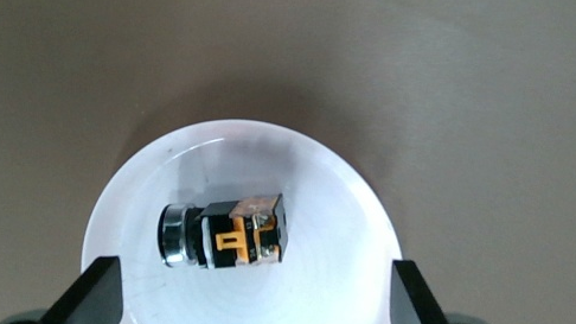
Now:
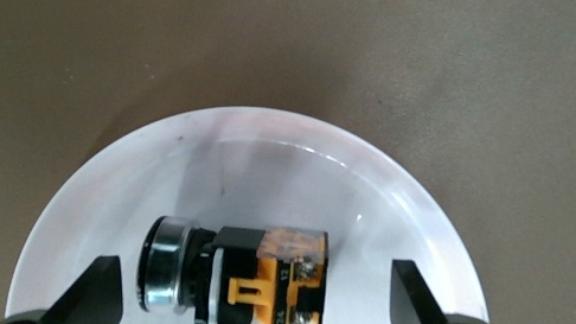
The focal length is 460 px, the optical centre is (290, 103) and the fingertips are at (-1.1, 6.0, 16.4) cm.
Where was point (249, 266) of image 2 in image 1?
[226, 225]
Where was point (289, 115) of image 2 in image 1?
[240, 122]
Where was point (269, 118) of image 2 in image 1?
[227, 125]
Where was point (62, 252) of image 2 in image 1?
[110, 242]
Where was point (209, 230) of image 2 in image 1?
[200, 207]
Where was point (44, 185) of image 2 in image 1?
[87, 200]
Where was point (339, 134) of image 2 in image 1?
[275, 128]
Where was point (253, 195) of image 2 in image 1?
[227, 178]
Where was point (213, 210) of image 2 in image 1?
[204, 193]
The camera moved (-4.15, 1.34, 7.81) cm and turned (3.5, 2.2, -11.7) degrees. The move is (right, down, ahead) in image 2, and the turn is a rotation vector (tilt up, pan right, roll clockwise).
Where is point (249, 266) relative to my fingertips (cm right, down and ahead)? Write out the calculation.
Same point in image 1: (226, 225)
Lens distortion: small
Without the rotation = (226, 225) rotated by (-3.5, -2.2, 11.7) degrees = (180, 239)
Shift in x = 180 - 249 = -69 px
Pixels from centre = 180 - 290 = -110 px
Depth = (focal length * move right - pixels from centre * move ahead) / shift = (460 * (-4.15) - (-110) * 7.81) / (-69) = (-1909 - (-859.1)) / (-69) = -1049.9 / (-69) = 15.2 cm
Right of the camera = (x - centre x) * depth / focal length = (249 - 290) * 15.2 / 460 = -1.4 cm
Down from the camera = (y - centre y) * depth / focal length = (266 - 103) * 15.2 / 460 = 5.4 cm
From the fingertips = (right, down, depth) - fingertips = (-1.4, 5.4, 15.2) - (-1.1, 6.0, 16.4) = (-0.3, -0.6, -1.2) cm
Between the fingers? yes
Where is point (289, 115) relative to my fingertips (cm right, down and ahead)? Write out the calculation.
Same point in image 1: (240, 122)
Lens distortion: small
Without the rotation = (240, 122) rotated by (-3.5, -2.2, 11.7) degrees = (216, 138)
Shift in x = 216 - 289 = -73 px
Pixels from centre = 216 - 290 = -74 px
Depth = (focal length * move right - pixels from centre * move ahead) / shift = (460 * (-4.15) - (-74) * 7.81) / (-73) = (-1909 - (-577.94)) / (-73) = -1331.06 / (-73) = 18.2 cm
Right of the camera = (x - centre x) * depth / focal length = (289 - 290) * 18.2 / 460 = 0.0 cm
Down from the camera = (y - centre y) * depth / focal length = (115 - 103) * 18.2 / 460 = 0.5 cm
From the fingertips = (right, down, depth) - fingertips = (0.0, 0.5, 18.2) - (-1.1, 6.0, 16.4) = (1.1, -5.5, 1.8) cm
Between the fingers? no
